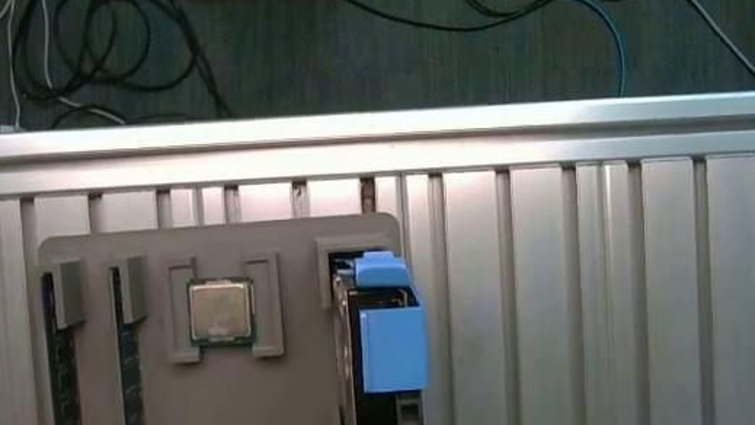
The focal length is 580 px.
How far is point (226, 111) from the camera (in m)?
1.140
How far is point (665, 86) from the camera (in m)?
1.153
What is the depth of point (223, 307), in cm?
31.8
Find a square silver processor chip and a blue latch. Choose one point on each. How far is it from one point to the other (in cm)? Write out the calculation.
Square silver processor chip: pixel (220, 303), depth: about 31.7 cm
Blue latch: pixel (394, 335), depth: about 18.1 cm
Difference in the image plane: about 8.5 cm
Depth difference = 31.7 - 18.1 = 13.6 cm
Distance = sqrt(difference in the image plane^2 + depth difference^2) = sqrt(8.5^2 + 13.6^2) = 16.0 cm
